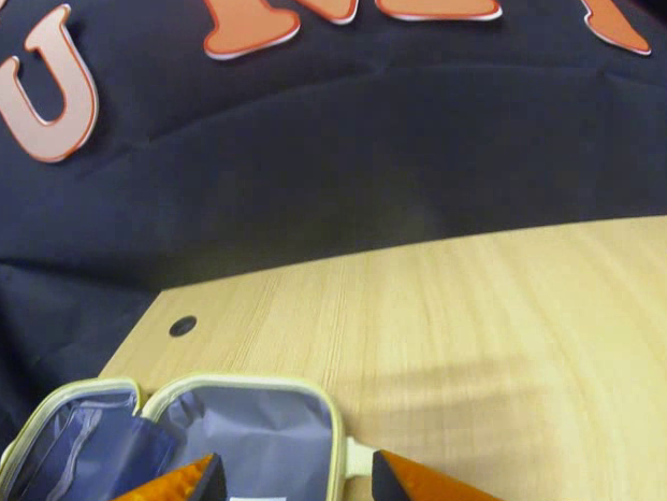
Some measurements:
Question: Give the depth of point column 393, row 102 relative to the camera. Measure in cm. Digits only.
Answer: 38.2

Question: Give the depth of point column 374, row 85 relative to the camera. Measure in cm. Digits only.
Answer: 36.8

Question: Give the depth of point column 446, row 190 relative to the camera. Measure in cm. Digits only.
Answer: 46.2

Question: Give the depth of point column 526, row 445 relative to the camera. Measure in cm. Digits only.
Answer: 22.5

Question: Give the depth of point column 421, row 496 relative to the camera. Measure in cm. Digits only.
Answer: 9.0

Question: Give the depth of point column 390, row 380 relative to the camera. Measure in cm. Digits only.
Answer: 33.9

